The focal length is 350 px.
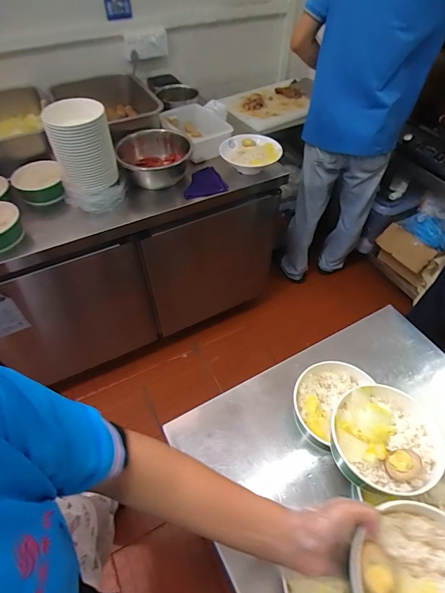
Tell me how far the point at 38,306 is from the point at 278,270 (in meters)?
1.219

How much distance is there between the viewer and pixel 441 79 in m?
1.410

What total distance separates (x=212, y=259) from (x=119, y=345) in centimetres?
49.8

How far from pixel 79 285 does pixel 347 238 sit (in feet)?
4.116

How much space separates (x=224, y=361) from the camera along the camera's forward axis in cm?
165.0

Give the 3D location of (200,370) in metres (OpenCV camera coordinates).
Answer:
(-0.103, 0.347, 1.614)

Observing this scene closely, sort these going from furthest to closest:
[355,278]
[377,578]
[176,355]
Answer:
[355,278], [176,355], [377,578]

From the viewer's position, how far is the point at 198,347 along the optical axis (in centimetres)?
165.4

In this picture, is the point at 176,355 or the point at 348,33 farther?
the point at 176,355

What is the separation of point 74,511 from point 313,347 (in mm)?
548

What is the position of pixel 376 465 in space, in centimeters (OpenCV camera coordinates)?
(22.7, 24.8, 50.9)

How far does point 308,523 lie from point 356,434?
0.203 metres

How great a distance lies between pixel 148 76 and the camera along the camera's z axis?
1334 millimetres

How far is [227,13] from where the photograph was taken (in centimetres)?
125.4

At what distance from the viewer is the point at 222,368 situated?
5.345 ft

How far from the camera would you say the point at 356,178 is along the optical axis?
1.370 m

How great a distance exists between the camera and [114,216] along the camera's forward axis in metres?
1.043

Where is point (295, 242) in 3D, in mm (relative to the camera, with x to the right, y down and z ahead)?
(369, -275, 1751)

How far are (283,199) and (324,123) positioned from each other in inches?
16.91

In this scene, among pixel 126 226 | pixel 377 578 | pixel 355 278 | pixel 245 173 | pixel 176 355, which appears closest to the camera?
pixel 377 578

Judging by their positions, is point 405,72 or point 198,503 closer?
point 198,503

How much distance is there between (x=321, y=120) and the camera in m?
1.243
